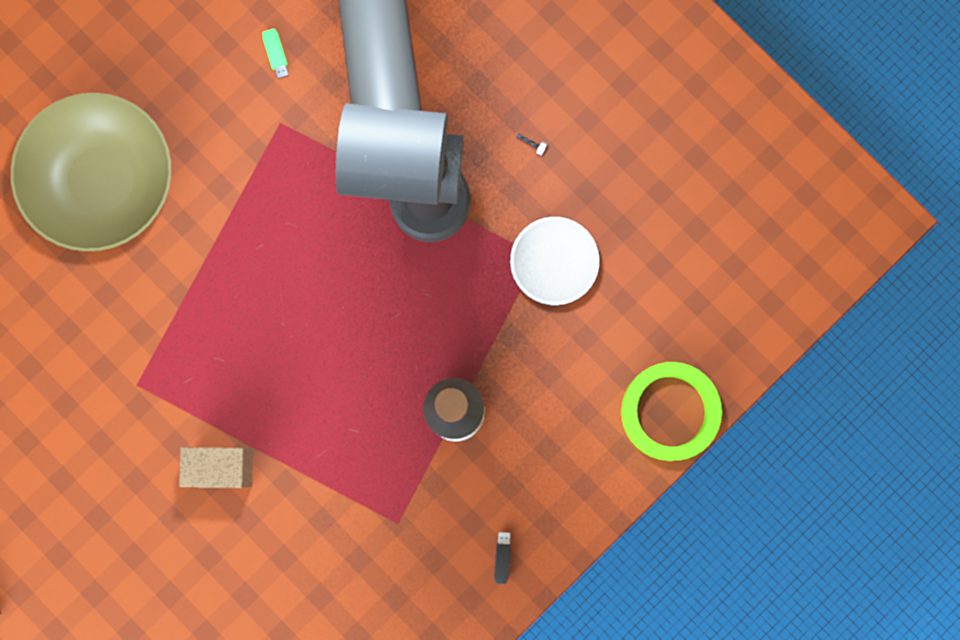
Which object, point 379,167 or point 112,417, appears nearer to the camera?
point 379,167

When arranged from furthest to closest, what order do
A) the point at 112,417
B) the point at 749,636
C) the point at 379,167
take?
the point at 749,636
the point at 112,417
the point at 379,167

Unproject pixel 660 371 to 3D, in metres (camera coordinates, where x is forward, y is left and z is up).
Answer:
(1.524, -0.192, -0.055)

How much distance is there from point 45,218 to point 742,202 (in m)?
0.754

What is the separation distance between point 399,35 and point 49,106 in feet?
2.072

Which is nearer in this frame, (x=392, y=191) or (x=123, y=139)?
(x=392, y=191)

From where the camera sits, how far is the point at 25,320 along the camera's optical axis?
1557 millimetres

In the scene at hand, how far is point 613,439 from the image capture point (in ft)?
5.055

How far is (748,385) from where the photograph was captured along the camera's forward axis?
154.6 centimetres

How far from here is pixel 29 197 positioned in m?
1.542

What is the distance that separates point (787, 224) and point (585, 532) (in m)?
0.400

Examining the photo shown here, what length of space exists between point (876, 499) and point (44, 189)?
1370 millimetres

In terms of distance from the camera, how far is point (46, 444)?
1543 millimetres

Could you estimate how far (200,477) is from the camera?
58.01 inches

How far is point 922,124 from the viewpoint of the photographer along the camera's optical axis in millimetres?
2320

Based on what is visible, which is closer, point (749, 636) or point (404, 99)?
point (404, 99)

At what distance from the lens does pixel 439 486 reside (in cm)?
153.7

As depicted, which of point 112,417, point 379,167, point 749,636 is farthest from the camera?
point 749,636

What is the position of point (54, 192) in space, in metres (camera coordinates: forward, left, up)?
(1.563, 0.463, 0.139)

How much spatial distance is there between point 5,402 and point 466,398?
0.535m

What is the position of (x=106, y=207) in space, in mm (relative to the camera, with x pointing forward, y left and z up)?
(1565, 407, 123)

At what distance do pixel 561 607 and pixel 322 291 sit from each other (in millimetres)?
892

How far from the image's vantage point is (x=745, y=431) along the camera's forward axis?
2.272 meters
